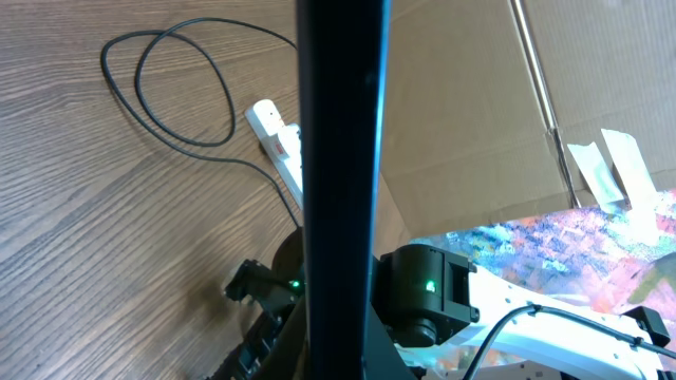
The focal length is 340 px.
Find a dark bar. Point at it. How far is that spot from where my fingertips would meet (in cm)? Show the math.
Where the fingertips would meet: pixel (335, 312), depth ≈ 9.5 cm
Dark bar: pixel (341, 26), depth ≈ 4.2 cm
Ahead = object depth - fingertip depth = 4.2 - 9.5 = -5.3 cm
Right of the fingertips ≈ 0.1 cm
Down from the fingertips ≈ -5.4 cm
Total distance = √(ahead² + right² + down²) = √((-5.3)² + 0.1² + (-5.4)²) = 7.6 cm
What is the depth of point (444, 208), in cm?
97.1
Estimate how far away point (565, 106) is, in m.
0.764
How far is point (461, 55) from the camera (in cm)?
78.7
